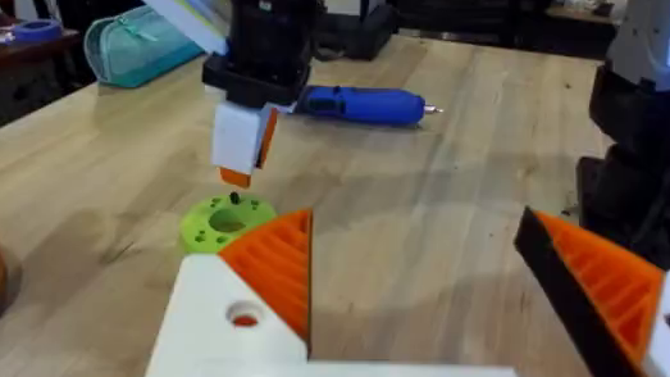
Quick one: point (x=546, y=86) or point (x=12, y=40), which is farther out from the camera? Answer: point (x=12, y=40)
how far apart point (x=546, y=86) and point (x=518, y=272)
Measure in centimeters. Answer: about 45.7 cm
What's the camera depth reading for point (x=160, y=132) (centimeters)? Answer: about 61.2 cm
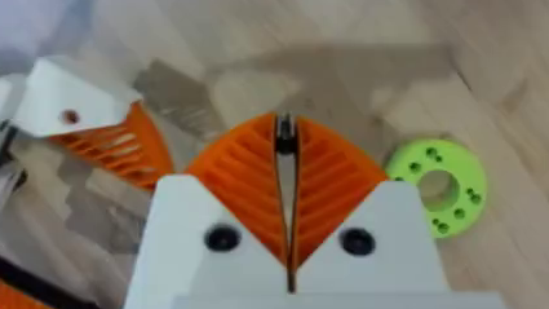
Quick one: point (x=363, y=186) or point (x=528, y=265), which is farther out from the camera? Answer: point (x=528, y=265)
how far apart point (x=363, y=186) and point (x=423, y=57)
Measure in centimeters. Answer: about 29.9 cm
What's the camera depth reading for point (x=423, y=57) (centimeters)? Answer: about 42.2 cm
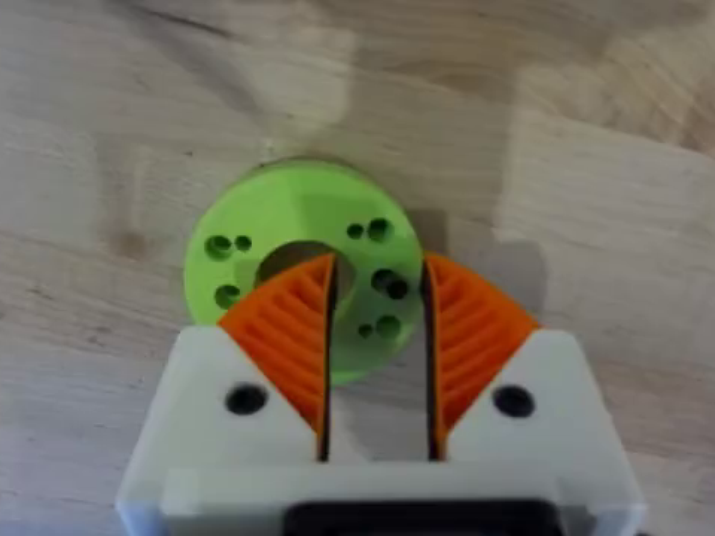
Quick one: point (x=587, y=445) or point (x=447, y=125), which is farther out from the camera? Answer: point (x=447, y=125)
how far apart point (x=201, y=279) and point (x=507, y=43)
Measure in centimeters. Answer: about 14.4 cm
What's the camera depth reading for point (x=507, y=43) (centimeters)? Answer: about 20.2 cm
